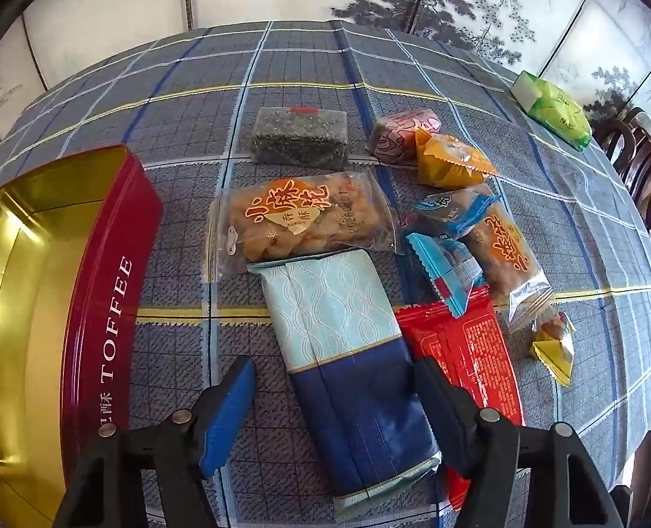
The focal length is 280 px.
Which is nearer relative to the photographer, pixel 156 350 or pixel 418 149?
pixel 156 350

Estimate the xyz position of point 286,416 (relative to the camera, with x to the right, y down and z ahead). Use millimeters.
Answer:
(-18, 68, 112)

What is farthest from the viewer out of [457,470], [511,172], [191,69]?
[191,69]

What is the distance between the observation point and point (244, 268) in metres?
0.140

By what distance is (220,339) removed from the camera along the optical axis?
0.406 feet

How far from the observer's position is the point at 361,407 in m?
0.099

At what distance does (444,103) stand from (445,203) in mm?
178

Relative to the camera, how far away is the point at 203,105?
0.665ft

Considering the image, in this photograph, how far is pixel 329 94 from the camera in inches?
8.73

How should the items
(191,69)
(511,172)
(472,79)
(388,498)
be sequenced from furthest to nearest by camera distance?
(472,79)
(191,69)
(511,172)
(388,498)

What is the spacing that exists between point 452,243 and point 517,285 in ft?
0.188

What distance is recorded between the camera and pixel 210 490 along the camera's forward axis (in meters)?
0.090

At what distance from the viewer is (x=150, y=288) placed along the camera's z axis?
0.130 m

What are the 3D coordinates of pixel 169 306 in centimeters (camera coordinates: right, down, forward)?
(-8.1, 2.0, 12.7)

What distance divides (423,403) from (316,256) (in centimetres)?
7.9

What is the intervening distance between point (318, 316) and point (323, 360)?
0.018 metres

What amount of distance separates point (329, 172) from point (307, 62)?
0.187 metres

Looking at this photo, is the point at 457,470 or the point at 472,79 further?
the point at 472,79

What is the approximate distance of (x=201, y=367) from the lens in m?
0.117

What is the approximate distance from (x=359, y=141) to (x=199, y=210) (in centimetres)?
12.2

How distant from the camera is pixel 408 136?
16.2 centimetres

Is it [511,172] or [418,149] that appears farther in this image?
[511,172]

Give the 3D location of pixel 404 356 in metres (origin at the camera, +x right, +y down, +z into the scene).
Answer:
(0.034, 0.039, 0.111)
